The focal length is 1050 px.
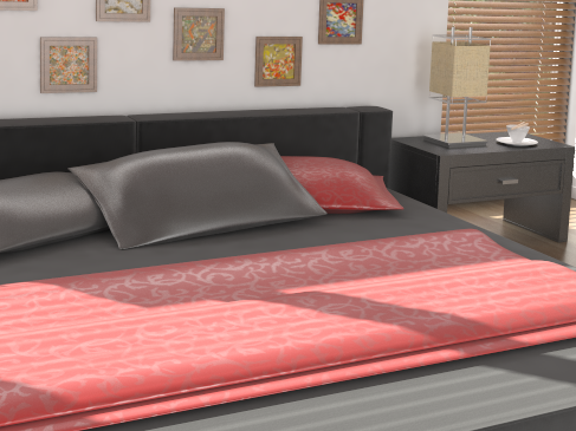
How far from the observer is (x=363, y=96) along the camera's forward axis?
4398mm

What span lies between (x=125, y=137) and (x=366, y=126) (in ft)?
3.24

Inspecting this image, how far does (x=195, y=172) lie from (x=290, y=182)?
333 millimetres

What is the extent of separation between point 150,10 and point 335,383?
82.6 inches

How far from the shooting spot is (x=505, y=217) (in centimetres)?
481

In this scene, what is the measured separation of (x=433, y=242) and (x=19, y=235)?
3.92 ft

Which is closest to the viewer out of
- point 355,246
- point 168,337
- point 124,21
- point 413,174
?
point 168,337

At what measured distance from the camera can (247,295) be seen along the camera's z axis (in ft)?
8.81

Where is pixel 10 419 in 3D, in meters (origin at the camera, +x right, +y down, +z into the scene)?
(-0.50, 0.36, 1.98)

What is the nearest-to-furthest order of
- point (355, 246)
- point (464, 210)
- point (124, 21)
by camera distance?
point (355, 246)
point (124, 21)
point (464, 210)

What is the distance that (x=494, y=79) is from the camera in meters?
5.00

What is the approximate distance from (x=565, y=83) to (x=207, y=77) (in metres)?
2.07

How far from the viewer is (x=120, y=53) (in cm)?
390

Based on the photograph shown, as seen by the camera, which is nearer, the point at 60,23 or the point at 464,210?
the point at 60,23

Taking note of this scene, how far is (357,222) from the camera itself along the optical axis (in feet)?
11.5

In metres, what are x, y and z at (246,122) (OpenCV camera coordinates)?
(-0.16, -0.35, 3.98)

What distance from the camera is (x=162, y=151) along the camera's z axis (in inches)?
134

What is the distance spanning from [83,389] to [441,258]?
4.25 feet

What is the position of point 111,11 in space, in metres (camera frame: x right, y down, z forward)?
(-0.64, -0.75, 3.85)

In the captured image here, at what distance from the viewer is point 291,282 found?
2.79 metres

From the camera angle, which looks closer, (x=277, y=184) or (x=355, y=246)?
(x=355, y=246)

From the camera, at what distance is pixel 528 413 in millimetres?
2108
